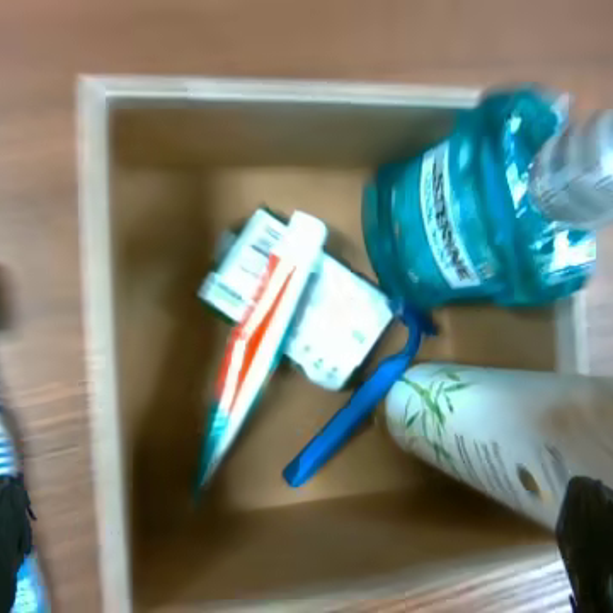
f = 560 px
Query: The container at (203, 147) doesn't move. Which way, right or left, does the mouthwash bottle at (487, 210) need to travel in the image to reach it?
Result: left
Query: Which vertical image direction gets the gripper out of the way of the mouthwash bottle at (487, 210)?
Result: down
